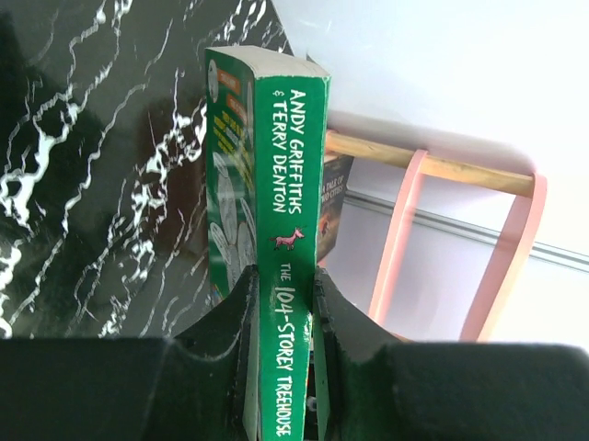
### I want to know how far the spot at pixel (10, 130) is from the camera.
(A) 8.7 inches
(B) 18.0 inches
A

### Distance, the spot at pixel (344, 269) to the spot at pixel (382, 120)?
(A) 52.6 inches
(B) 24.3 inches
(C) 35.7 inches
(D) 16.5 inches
D

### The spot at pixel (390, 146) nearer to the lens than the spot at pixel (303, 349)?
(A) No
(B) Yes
A

